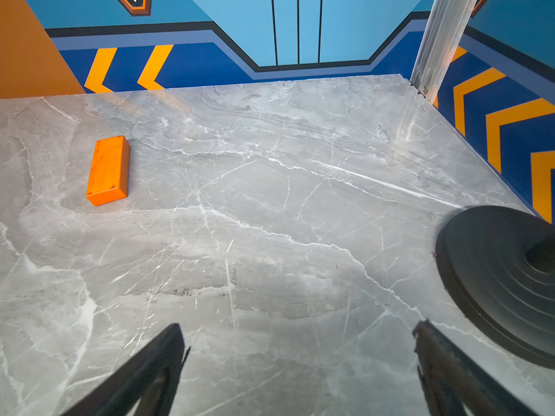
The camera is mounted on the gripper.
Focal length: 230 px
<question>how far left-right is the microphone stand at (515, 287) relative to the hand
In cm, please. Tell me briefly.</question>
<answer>From here, 15 centimetres to the right.</answer>
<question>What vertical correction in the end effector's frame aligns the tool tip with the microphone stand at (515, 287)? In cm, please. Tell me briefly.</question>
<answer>Move 3 centimetres down.</answer>
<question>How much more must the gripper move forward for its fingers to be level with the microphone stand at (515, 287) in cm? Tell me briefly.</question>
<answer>The microphone stand at (515, 287): 6 centimetres.</answer>
